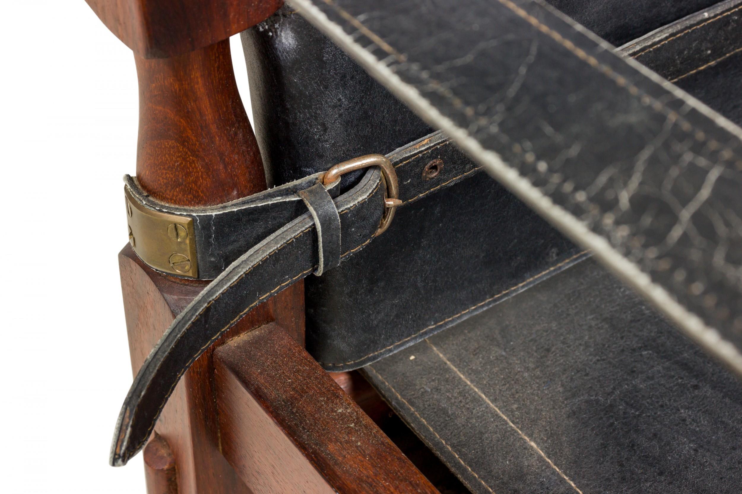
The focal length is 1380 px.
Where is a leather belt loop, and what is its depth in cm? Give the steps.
Position in the image: (323, 225)
Opposite edges: (316, 184), (331, 267)
Span in the image = sqrt((331 - 316)^2 + (267 - 184)^2) = 84 px
True span: about 2.9 cm
Distance = focal length * true span / span in the image = 1380 * 2.9 / 84 = 47.6 cm
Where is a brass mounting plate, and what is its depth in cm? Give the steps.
Position in the image: (162, 239)
Opposite edges: (124, 193), (197, 273)
Span in the image = sqrt((197 - 124)^2 + (273 - 193)^2) = 108 px
True span: about 3.8 cm
Distance = focal length * true span / span in the image = 1380 * 3.8 / 108 = 48.6 cm
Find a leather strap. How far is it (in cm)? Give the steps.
Position in the image: (268, 262)
Opposite edges: (110, 452), (437, 132)
Span in the image = sqrt((437 - 110)^2 + (452 - 132)^2) = 458 px
True span: about 15.7 cm
Distance = focal length * true span / span in the image = 1380 * 15.7 / 458 = 47.3 cm
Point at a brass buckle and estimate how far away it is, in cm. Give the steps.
Position in the image: (385, 176)
Opposite edges: (343, 161), (398, 205)
Span in the image = sqrt((398 - 343)^2 + (205 - 161)^2) = 70 px
True span: about 2.5 cm
Distance = focal length * true span / span in the image = 1380 * 2.5 / 70 = 49.3 cm
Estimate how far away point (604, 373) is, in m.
0.562
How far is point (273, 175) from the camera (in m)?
0.510
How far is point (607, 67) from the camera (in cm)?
38.3
